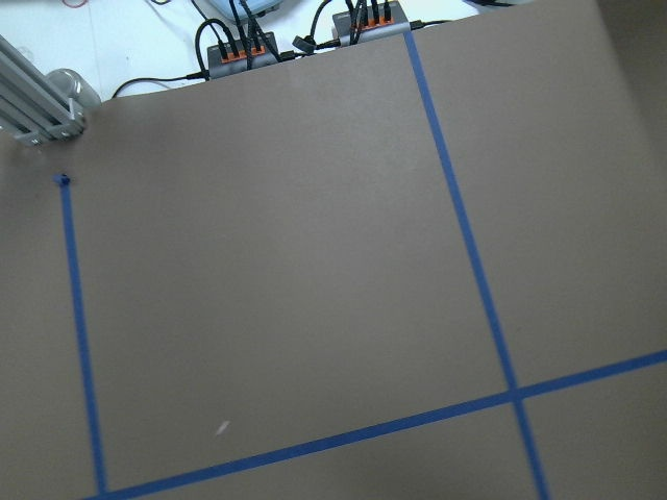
**Question:** Checking: how far is pixel (x=595, y=23) from my camera right now (metres)?
**Answer:** around 0.534 metres

**Question:** Checking: how far is pixel (x=128, y=423) from my camera right now (metres)?
**Answer:** around 0.459 metres

**Question:** Checking: how far is pixel (x=117, y=50) from my camera right now (metres)?
**Answer:** around 0.668 metres

**Question:** Checking: how far is pixel (x=252, y=278) from my camera right now (metres)?
**Answer:** around 0.485 metres

**Question:** Checking: how far is pixel (x=493, y=132) from my camera right now (metres)?
**Answer:** around 0.509 metres

